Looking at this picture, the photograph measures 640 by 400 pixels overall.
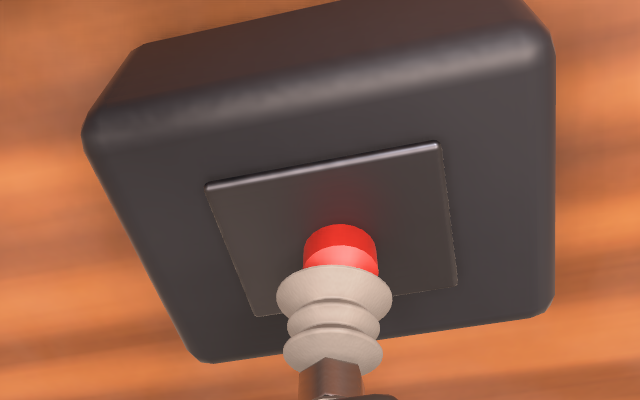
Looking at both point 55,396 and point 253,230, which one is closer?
point 253,230

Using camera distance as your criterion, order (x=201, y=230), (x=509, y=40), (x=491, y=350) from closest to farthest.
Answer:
(x=509, y=40) < (x=201, y=230) < (x=491, y=350)

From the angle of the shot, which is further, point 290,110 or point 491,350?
point 491,350

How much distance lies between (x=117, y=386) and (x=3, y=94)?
13.0 centimetres

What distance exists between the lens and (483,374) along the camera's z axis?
0.787 ft

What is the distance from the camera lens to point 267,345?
157mm

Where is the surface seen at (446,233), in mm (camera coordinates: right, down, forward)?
(28, 7, 131)

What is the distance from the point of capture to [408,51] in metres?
0.115

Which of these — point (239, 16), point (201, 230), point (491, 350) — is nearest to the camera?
point (201, 230)

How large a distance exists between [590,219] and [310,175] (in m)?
0.116

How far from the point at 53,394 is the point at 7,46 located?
0.498ft

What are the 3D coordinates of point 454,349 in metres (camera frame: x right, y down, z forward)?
(0.052, 0.058, 0.231)

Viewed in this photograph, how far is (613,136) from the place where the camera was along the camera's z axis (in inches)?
6.98

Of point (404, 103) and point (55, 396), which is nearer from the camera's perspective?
point (404, 103)

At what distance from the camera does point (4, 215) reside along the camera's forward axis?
19.6 cm

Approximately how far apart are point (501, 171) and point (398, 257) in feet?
0.096

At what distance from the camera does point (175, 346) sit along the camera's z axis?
0.231m

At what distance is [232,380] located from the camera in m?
0.243

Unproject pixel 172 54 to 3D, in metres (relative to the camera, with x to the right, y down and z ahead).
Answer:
(-0.035, -0.034, 0.142)

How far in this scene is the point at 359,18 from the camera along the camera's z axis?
0.133 metres

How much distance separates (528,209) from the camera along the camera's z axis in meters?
0.131

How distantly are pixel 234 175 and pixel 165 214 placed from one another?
0.063ft

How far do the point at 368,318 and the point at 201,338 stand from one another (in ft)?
0.181
